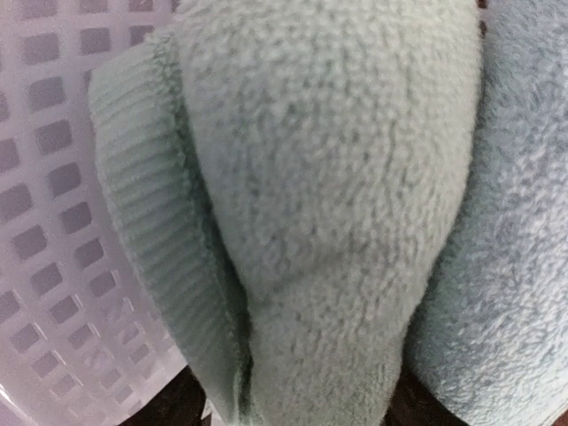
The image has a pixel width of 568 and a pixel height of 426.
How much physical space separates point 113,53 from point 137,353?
91 mm

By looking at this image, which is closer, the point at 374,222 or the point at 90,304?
the point at 374,222

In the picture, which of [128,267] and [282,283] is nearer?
[282,283]

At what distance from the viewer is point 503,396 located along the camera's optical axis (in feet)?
0.172

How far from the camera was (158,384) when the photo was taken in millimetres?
97

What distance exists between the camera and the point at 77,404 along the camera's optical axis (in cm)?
6.4

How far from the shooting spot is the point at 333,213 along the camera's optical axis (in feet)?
0.154

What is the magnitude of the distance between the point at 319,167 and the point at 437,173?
0.020m

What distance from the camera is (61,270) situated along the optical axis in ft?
0.195

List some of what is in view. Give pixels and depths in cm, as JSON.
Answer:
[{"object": "greyer-blue cloth", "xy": [524, 232], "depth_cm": 4.2}, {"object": "pale mint-green towel", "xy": [337, 177], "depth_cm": 4.5}]

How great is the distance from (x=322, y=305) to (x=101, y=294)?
62 millimetres

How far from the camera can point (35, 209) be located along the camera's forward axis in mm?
51

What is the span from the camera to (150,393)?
0.094 metres

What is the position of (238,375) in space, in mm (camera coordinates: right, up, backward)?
(-14, -41, -72)

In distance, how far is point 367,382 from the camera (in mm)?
60

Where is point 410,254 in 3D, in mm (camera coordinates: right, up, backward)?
(21, -6, -50)

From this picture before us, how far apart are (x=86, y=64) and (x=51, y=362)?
0.078 metres
